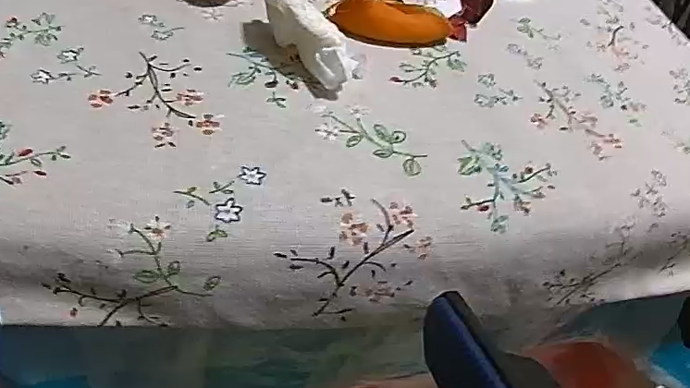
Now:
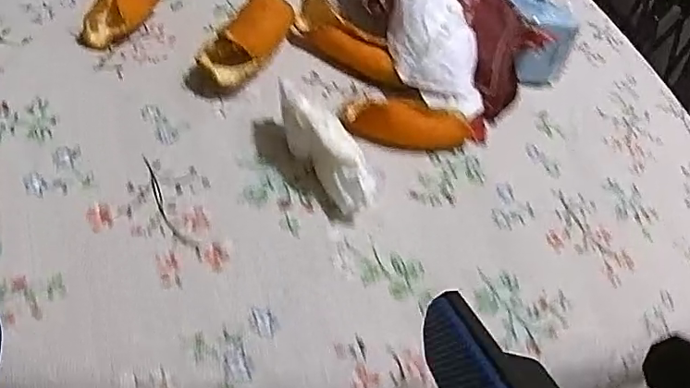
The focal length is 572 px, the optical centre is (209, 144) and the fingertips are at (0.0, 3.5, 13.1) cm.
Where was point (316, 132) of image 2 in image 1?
[297, 15]
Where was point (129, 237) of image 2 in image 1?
[127, 114]
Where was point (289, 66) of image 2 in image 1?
out of view
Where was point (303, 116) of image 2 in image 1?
[285, 4]
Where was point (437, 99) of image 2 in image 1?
out of view
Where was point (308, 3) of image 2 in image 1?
out of view
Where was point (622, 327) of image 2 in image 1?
[615, 199]
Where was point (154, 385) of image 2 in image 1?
[149, 231]
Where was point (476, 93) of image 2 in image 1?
out of view
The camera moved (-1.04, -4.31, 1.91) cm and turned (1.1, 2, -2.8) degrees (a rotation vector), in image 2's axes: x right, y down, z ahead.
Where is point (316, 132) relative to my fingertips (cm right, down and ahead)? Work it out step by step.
Same point in image 1: (297, 15)
Lens distortion: small
Corrected for the turn = (297, 15) rotated by (-1.1, -2, 2.8) degrees = (282, 31)
Shift in y = 31 - 132 = -101 px
Pixels from centre = 31 - 144 = -113 px
Depth = (focal length * move down - pixels from centre * move ahead) / shift = (572 * (-4.31) - (-113) * 1.91) / (-101) = (-2465.32 - (-215.83)) / (-101) = -2249.49 / (-101) = 22.3 cm
Right of the camera = (x - centre x) * depth / focal length = (316 - 209) * 22.3 / 572 = 4.2 cm
Down from the camera = (y - centre y) * depth / focal length = (132 - 144) * 22.3 / 572 = -0.5 cm
Offset = (right, down, depth) - fingertips = (4.2, -0.5, 22.3) - (0.0, 3.5, 13.1) = (4.2, -4.0, 9.2) cm
Between the fingers? no
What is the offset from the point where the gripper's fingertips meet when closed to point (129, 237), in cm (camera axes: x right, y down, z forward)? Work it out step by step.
Same point in image 1: (127, 114)
Lens distortion: small
Corrected for the turn = (127, 114) rotated by (-1.1, -2, 2.8) degrees = (108, 120)
Shift in y = 120 - 237 = -117 px
Pixels from centre = 120 - 144 = -24 px
Depth = (focal length * move down - pixels from centre * move ahead) / shift = (572 * (-4.31) - (-24) * 1.91) / (-117) = (-2465.32 - (-45.84)) / (-117) = -2419.48 / (-117) = 20.7 cm
Right of the camera = (x - centre x) * depth / focal length = (129 - 209) * 20.7 / 572 = -2.9 cm
Down from the camera = (y - centre y) * depth / focal length = (237 - 144) * 20.7 / 572 = 3.4 cm
Offset = (right, down, depth) - fingertips = (-2.9, 3.4, 20.7) - (0.0, 3.5, 13.1) = (-2.9, -0.1, 7.6) cm
Between the fingers? no
